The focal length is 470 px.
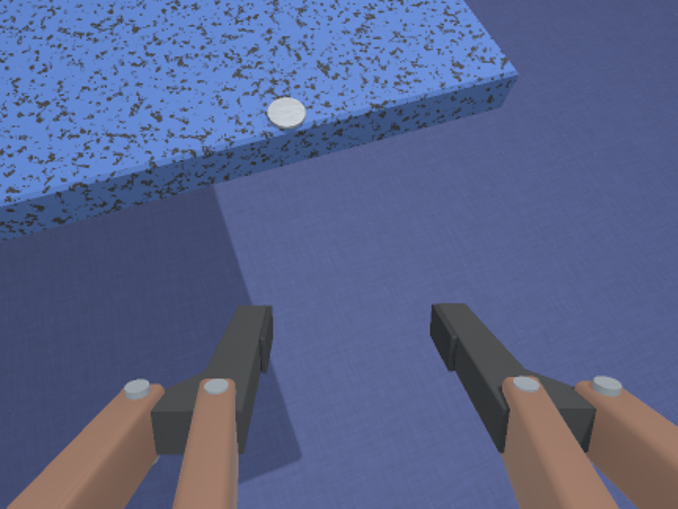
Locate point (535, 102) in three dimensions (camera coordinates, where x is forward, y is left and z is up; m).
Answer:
(1.291, -0.519, 0.402)

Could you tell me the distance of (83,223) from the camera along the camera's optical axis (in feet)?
3.28

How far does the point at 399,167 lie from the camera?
45.34 inches

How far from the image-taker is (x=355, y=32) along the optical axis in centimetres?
27.5

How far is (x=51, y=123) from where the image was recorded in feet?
0.74

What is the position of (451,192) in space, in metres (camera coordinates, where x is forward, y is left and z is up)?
(1.132, -0.262, 0.146)

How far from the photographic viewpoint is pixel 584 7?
58.82 inches

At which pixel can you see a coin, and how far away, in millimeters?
(286, 113), 239 millimeters

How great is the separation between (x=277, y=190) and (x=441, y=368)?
0.53m

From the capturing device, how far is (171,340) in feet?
2.97

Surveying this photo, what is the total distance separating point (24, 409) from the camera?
821 mm

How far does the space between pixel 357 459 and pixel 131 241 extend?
0.65 meters

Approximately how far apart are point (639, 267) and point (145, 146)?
115.1 centimetres

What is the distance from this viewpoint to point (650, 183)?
1.20 metres
